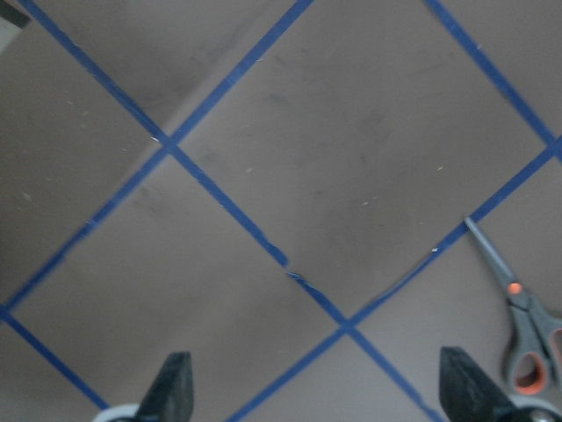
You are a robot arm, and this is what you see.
left/right distance from the fingertips to the handle near <528, 368>
Measure in centimeters.
22 right
would 50 centimetres of forward travel leave the gripper short of the handle near <528, 368>
(yes/no)
no
Using the camera on the wrist, should the hand be nudged up or down to point right at the handle near <528, 368>?
down
